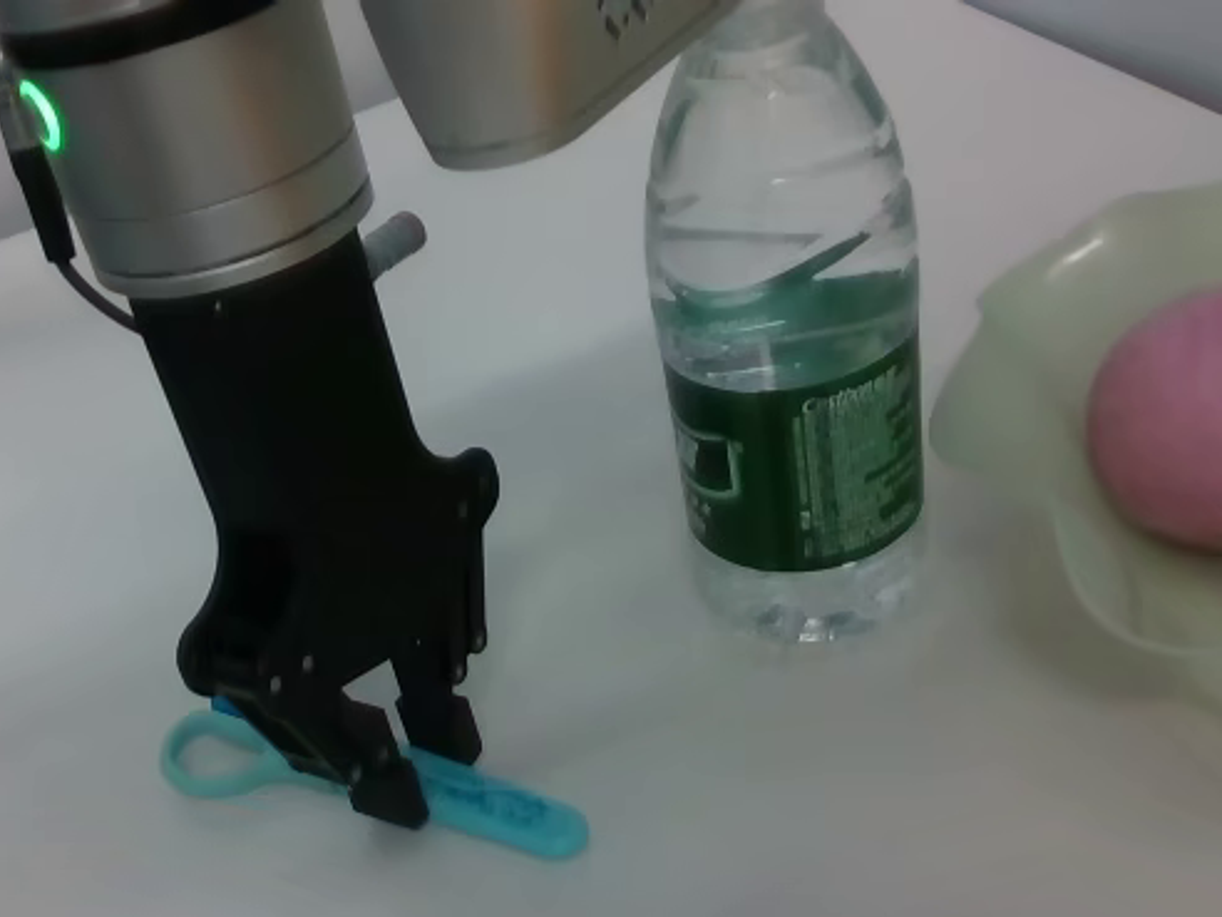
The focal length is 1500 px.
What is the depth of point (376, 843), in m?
0.37
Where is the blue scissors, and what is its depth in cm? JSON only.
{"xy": [507, 811], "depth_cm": 35.9}
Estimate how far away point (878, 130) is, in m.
0.32
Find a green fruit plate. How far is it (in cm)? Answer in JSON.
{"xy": [1049, 498], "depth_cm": 33.6}
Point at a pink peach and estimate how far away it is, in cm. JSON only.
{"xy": [1171, 411], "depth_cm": 35.4}
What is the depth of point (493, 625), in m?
0.42
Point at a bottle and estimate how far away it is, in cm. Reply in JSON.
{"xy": [788, 423], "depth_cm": 34.1}
